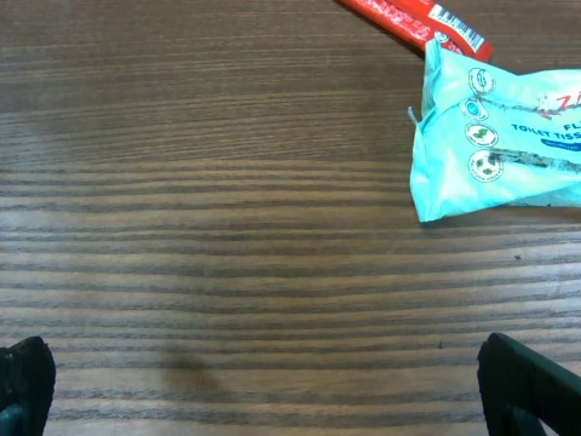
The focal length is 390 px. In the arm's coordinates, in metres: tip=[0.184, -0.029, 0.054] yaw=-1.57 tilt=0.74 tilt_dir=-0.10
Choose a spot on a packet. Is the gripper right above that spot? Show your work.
Packet: at (542, 138)
Spot straight below the gripper: (258, 347)
Gap right in the image ≈ 0.121 m
Gap up in the image ≈ 0.088 m
Image right, in the arm's axes = (cos(yaw), sin(yaw)) = (cos(-1.57), sin(-1.57)) = (0.001, -1.000)
Image up, in the arm's axes = (-sin(yaw), cos(yaw)) = (1.000, 0.001)
Move = gap right × image right + gap up × image up = 0.121 × (0.001, -1.000) + 0.088 × (1.000, 0.001) = (0.088, -0.121) m
Target = tip + move = (0.184, -0.029) + (0.088, -0.121) = (0.272, -0.150) m
Distance to move = √(0.088² + (-0.121)²) = 0.150 m
Lined up (within 0.02 m)? 0.150 ≥ 0.02, so no
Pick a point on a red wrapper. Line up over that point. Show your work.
Red wrapper: at (413, 18)
Spot straight below the gripper: (258, 347)
Gap right in the image ≈ 0.077 m
Gap up in the image ≈ 0.165 m
Image right, in the arm's axes = (cos(yaw), sin(yaw)) = (cos(-1.57), sin(-1.57)) = (0.001, -1.000)
Image up, in the arm's axes = (-sin(yaw), cos(yaw)) = (1.000, 0.001)
Move = gap right × image right + gap up × image up = 0.077 × (0.001, -1.000) + 0.165 × (1.000, 0.001) = (0.165, -0.077) m
Target = tip + move = (0.184, -0.029) + (0.165, -0.077) = (0.349, -0.106) m
Distance to move = √(0.165² + (-0.077)²) = 0.182 m
Lined up before the move (within 0.02 m)? 0.182 ≥ 0.02, so no
